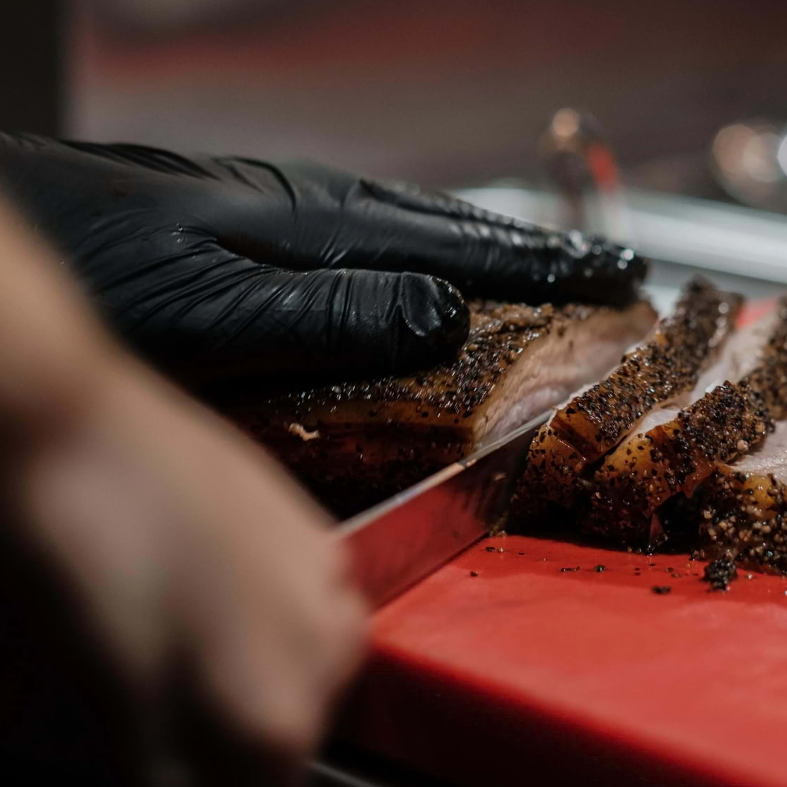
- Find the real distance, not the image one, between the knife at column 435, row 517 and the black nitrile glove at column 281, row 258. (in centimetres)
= 9.1
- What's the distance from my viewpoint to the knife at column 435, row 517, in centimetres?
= 48.2
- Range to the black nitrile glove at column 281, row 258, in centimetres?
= 52.0
